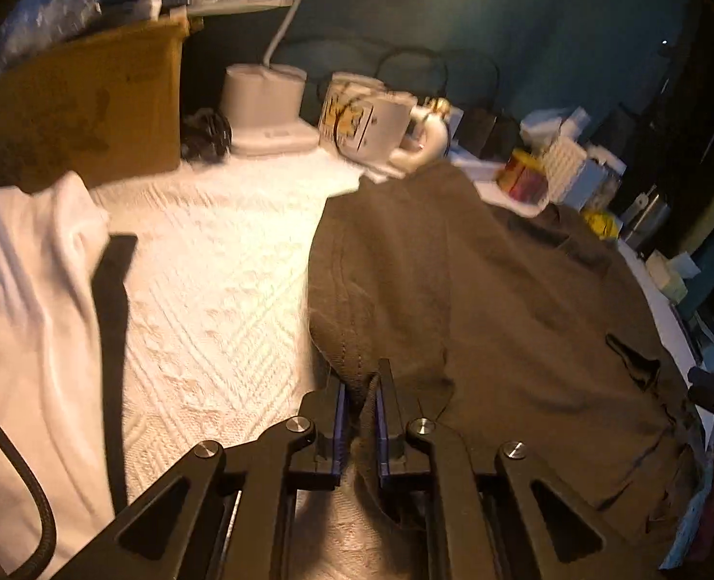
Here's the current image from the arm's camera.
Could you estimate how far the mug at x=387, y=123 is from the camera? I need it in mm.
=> 268
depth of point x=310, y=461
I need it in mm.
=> 68
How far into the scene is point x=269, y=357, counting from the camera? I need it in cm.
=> 13.3
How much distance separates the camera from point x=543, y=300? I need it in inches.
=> 8.4
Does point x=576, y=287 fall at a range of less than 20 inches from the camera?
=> yes
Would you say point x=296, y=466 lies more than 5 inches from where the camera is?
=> no
